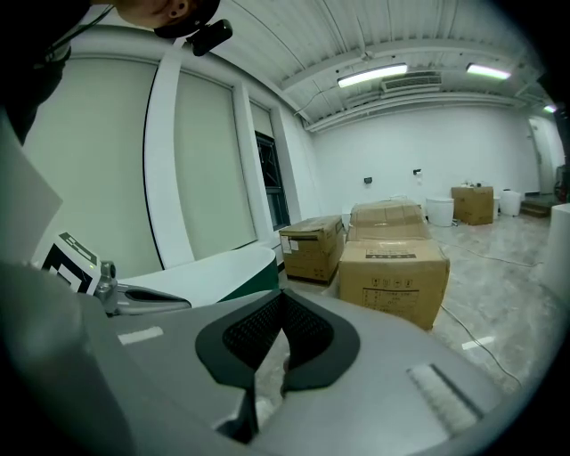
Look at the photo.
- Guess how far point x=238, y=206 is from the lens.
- 141.6 cm
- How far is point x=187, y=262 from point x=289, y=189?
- 177.7 cm
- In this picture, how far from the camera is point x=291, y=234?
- 121.2 cm
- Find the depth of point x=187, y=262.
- 82.1 cm
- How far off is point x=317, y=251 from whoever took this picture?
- 109.0 cm
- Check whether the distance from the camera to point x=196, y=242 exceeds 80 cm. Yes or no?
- yes
